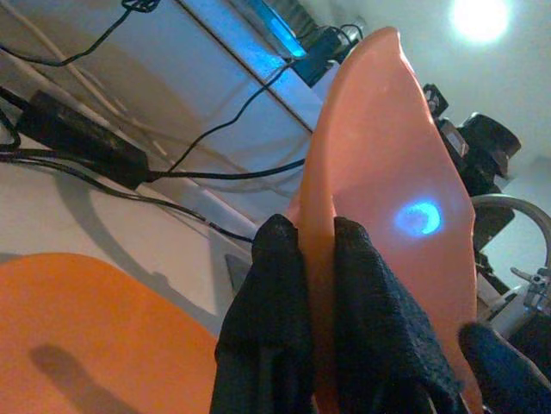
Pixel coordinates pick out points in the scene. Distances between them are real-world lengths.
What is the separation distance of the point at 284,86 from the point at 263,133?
69 mm

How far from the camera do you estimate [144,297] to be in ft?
0.808

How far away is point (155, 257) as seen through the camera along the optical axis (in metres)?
0.349

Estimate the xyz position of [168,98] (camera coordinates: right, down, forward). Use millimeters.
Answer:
(-138, -137, 433)

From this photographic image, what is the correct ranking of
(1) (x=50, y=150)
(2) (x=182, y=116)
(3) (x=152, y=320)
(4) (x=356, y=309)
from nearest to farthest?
1. (4) (x=356, y=309)
2. (3) (x=152, y=320)
3. (1) (x=50, y=150)
4. (2) (x=182, y=116)

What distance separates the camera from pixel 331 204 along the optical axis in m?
0.083

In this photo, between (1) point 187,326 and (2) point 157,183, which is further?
(2) point 157,183

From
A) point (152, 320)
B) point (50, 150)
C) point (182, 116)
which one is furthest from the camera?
point (182, 116)

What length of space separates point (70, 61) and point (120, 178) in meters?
0.137

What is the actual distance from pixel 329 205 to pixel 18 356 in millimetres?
179

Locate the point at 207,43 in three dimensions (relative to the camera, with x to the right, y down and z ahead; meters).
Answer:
(-0.084, -0.195, 0.410)

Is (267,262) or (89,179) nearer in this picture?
(267,262)

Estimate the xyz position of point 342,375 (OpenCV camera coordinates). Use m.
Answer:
(0.012, 0.031, 0.064)

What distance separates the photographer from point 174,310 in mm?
255

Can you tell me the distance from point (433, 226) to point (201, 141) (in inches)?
13.94

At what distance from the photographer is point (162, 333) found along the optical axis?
244mm

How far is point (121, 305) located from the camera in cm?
23.5

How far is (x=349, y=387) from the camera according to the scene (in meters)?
0.062

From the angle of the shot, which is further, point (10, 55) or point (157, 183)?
point (157, 183)

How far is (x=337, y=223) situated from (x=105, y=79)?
1.362 feet

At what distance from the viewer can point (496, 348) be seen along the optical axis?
0.579 feet

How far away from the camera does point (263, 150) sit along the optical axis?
504 mm

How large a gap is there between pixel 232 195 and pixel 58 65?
0.268 metres
